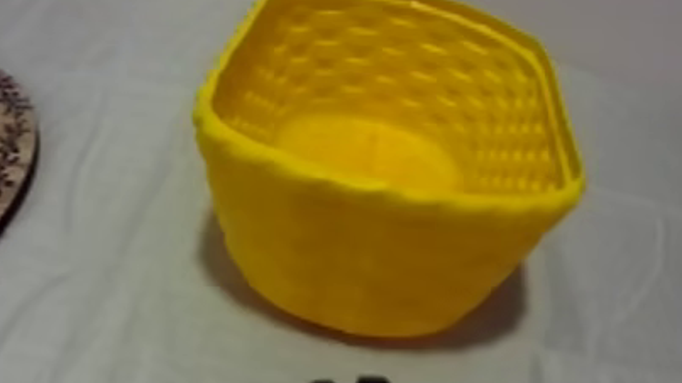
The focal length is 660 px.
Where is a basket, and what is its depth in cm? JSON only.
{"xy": [385, 136], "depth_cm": 44.9}
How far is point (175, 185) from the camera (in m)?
0.383
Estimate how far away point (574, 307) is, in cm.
38.0
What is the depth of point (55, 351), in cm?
29.0
